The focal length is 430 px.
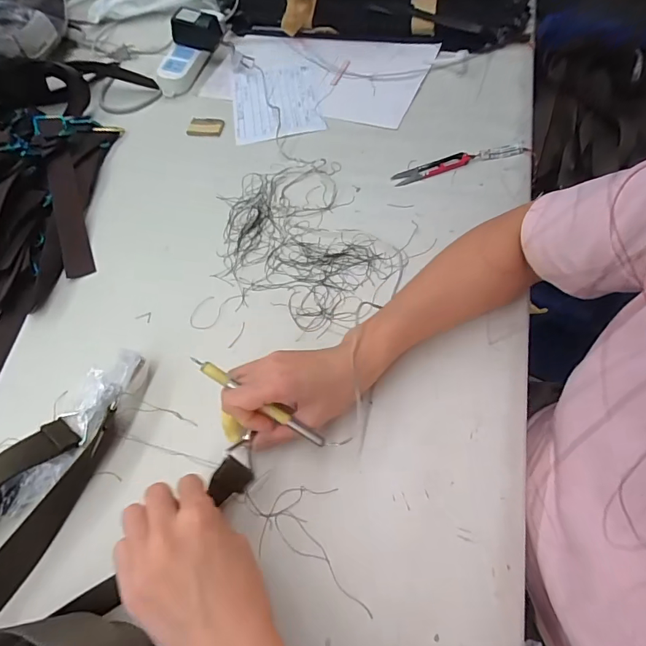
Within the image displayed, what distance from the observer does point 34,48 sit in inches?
30.93

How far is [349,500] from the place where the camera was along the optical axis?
372mm

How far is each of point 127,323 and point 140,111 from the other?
1.451 ft

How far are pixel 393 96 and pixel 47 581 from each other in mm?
774

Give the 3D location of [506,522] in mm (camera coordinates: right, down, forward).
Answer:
(148, 161, 349)

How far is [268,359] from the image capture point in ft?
1.272

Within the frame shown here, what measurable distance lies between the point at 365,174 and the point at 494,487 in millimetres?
429

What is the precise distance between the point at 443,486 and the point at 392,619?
107 millimetres

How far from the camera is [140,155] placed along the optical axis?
690 mm

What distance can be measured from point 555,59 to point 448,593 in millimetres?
1274

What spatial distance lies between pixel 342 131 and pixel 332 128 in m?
0.017

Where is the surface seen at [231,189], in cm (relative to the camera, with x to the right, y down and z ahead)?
(-12.9, -18.8, 61.0)

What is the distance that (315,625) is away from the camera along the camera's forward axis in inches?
12.79

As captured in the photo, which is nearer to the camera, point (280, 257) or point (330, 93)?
point (280, 257)

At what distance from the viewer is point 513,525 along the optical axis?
0.348 metres

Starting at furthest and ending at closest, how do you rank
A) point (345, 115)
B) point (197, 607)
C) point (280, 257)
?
point (345, 115)
point (280, 257)
point (197, 607)

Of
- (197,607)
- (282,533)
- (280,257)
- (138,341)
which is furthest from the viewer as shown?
(280,257)

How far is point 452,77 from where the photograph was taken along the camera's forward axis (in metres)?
0.732

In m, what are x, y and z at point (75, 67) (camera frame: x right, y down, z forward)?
(-0.424, -0.437, 0.741)

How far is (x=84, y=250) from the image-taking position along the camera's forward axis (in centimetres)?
56.5

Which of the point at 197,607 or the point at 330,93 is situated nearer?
the point at 197,607

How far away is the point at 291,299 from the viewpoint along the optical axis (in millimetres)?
495

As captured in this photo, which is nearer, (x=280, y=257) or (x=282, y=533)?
(x=282, y=533)
